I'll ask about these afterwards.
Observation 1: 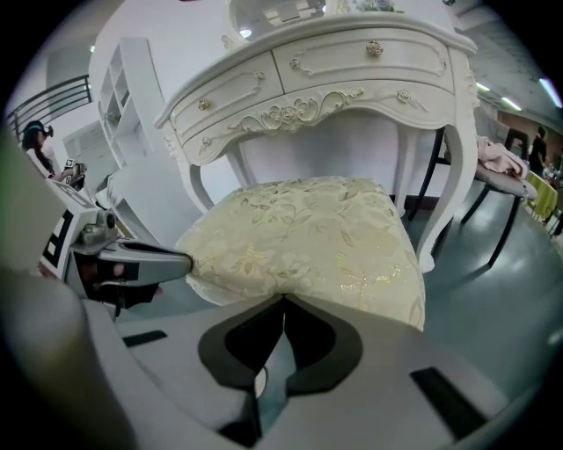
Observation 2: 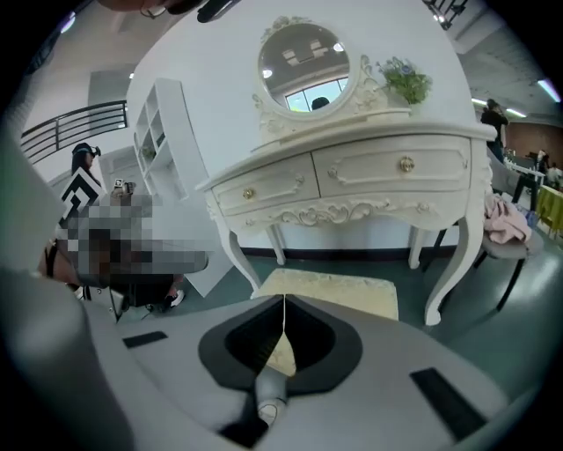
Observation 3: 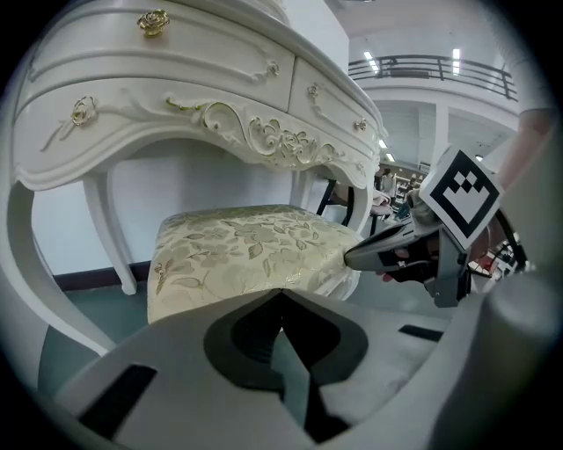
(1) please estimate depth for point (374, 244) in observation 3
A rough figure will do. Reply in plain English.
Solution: I'd estimate 15cm.
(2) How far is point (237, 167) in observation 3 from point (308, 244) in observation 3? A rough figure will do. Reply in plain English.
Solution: approx 53cm
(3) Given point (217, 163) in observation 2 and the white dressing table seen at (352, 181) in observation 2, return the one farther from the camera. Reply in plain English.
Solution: I'd go with point (217, 163) in observation 2.
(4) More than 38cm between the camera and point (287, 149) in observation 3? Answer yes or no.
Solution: No.
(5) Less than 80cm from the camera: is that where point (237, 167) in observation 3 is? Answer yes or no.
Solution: Yes.
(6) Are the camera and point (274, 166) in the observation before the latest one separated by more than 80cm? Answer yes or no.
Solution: No.
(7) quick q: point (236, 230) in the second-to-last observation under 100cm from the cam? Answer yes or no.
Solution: Yes.
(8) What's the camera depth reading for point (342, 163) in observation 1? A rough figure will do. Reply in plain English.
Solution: Around 66cm.
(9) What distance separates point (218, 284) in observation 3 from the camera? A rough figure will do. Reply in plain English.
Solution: It's 11cm away.
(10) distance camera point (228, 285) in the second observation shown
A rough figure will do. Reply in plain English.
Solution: It's about 101cm away.
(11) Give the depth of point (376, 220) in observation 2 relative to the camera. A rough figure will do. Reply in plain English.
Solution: Approximately 68cm.
